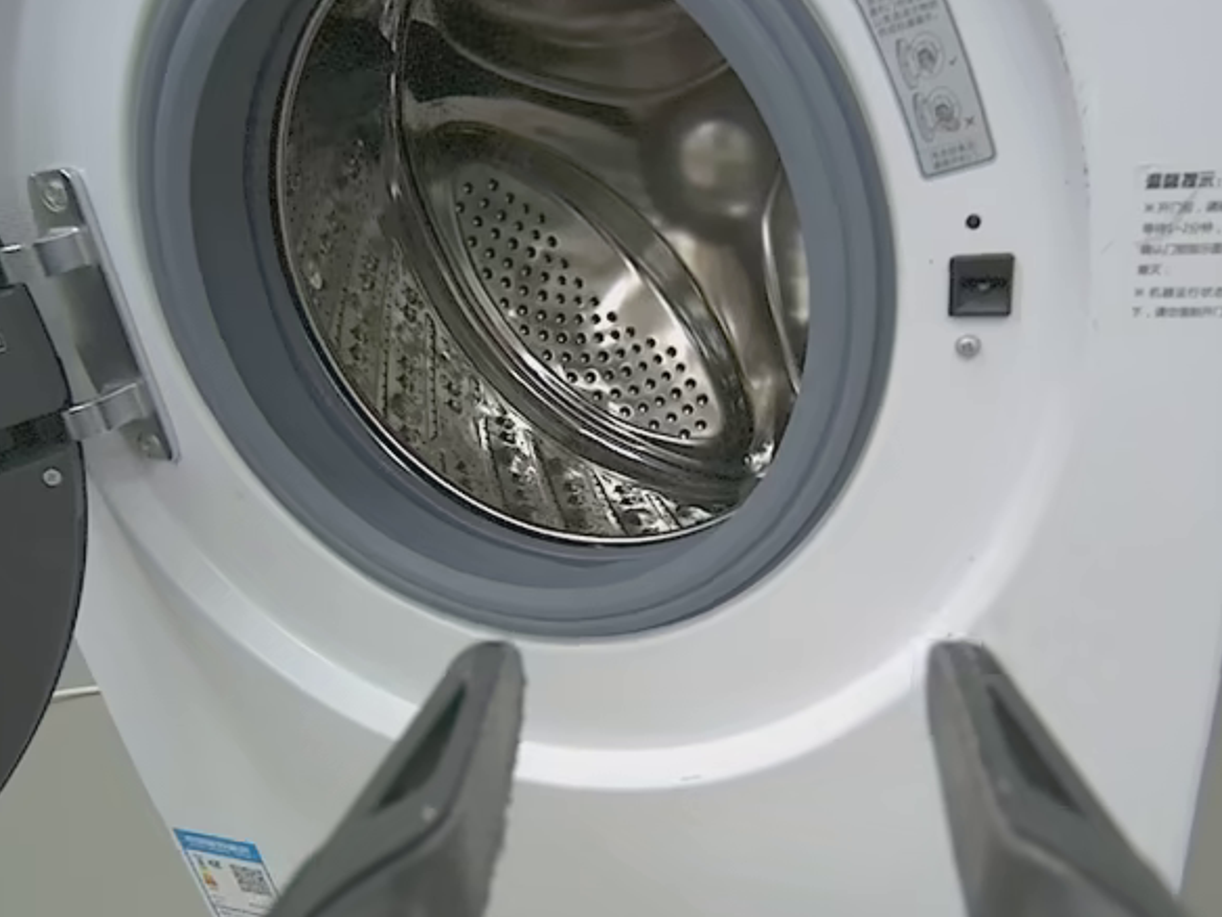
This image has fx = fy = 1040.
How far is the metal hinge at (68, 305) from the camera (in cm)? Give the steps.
Real size ≈ 11.5 cm
Edges: (27, 187), (113, 431)
Size in pixels = √((113 − 27)² + (431 − 187)²) = 259 px
Distance = focal length × real size / size in pixels = 1040 × 11.5 / 259 = 46.2 cm
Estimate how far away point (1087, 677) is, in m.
0.420
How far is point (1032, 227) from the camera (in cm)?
35.7
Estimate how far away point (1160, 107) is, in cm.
31.2
